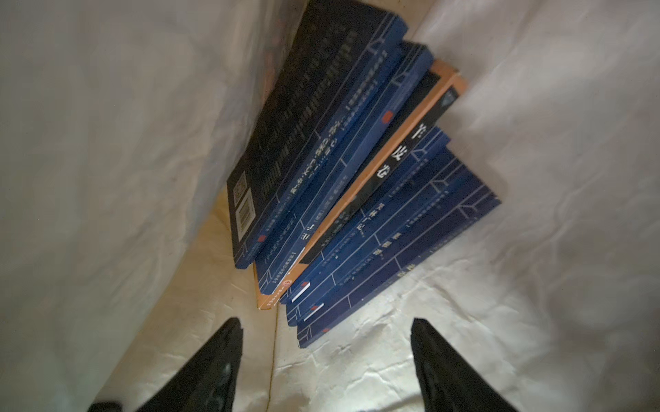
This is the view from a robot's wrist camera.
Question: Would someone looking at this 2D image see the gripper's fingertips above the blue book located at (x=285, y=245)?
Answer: No.

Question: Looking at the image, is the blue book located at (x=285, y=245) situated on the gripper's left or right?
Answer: My answer: left.

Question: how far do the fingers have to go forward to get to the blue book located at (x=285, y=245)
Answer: About 6.2 cm.

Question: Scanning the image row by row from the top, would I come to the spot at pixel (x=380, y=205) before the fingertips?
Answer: Yes.

